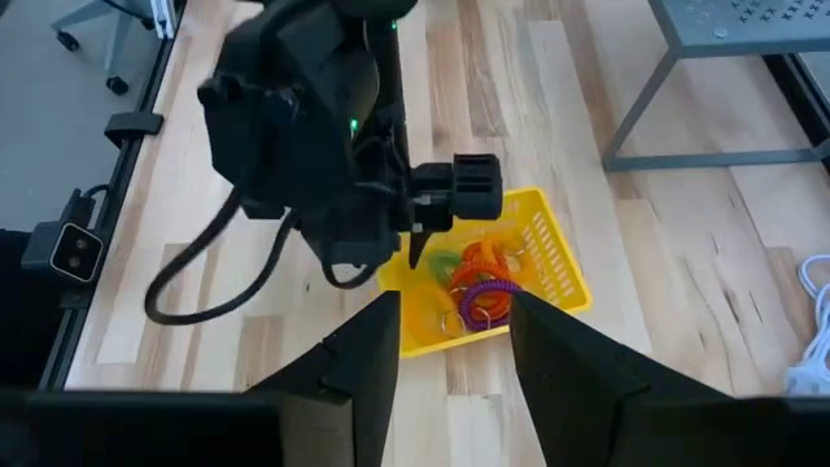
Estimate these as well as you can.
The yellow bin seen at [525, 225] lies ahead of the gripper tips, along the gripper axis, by 27 cm.
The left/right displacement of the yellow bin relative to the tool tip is 9 cm right.
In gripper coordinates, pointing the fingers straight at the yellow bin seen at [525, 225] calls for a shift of 9 cm right and 7 cm down.
